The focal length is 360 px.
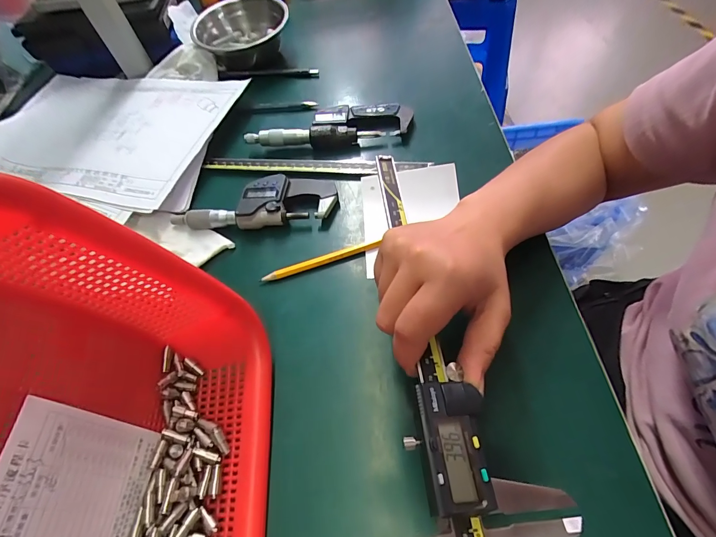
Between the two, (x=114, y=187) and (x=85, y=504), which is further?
(x=114, y=187)

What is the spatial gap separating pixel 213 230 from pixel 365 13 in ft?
1.45

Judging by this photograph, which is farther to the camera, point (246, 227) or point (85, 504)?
point (246, 227)

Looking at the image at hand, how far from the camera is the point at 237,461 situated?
0.775 feet

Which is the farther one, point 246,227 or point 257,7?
point 257,7

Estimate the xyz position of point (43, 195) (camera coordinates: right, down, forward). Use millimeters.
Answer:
(-137, -32, 156)

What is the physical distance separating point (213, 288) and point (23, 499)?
130 mm

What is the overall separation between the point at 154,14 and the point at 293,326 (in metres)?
0.45

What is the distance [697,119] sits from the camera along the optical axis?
0.21 meters

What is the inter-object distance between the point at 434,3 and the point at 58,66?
602 mm

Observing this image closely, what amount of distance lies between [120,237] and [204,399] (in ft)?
0.44

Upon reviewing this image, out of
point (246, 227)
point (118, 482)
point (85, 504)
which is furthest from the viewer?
point (246, 227)

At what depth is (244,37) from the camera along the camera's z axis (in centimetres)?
47.7

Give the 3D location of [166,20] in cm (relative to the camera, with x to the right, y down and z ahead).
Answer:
(-24.7, -32.0, 46.0)

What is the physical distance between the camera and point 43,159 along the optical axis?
1.400ft

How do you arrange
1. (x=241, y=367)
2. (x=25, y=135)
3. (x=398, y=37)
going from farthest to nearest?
(x=398, y=37) → (x=25, y=135) → (x=241, y=367)

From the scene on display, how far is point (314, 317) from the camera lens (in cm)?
29.3

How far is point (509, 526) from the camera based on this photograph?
160mm

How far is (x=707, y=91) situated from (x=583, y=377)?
0.19 meters

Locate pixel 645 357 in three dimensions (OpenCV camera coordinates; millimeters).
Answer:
(242, 75, 301)

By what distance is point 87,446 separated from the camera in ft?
0.65

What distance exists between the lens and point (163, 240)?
34.3 centimetres

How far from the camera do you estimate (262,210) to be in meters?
0.33
